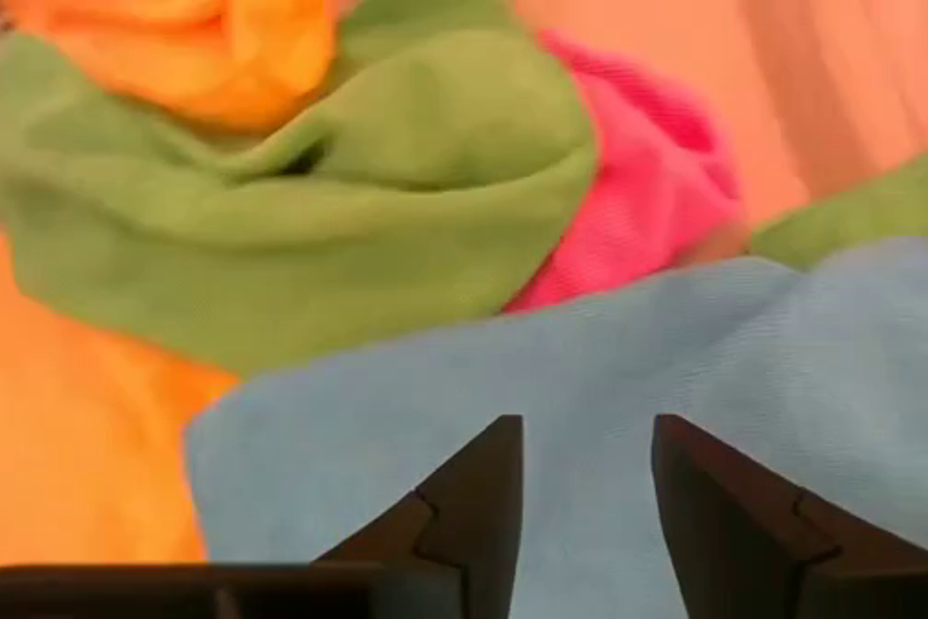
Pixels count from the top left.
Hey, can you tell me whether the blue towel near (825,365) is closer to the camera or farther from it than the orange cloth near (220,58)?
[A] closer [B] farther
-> A
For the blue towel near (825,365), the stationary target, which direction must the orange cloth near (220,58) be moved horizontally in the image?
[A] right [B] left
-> A
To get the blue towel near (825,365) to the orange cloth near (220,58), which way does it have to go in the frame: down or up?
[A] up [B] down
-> A
